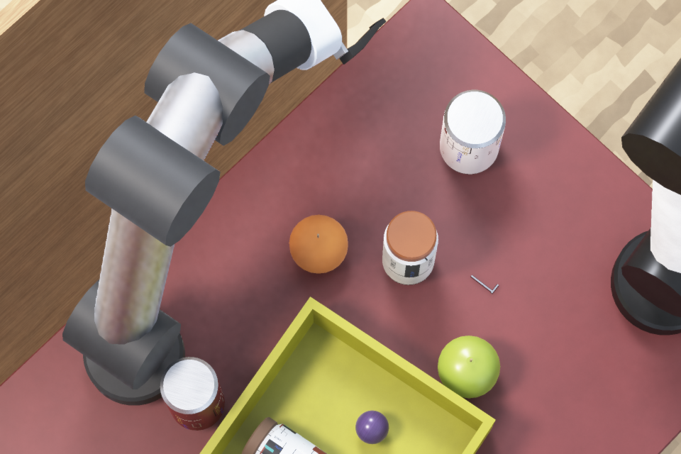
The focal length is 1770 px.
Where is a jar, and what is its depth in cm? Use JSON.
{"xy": [409, 247], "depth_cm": 206.0}
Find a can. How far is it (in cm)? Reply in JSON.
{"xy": [192, 393], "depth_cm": 201.2}
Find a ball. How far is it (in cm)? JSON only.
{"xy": [372, 427], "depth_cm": 208.1}
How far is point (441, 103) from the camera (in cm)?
223.6
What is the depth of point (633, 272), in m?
2.024
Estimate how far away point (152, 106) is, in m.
2.320
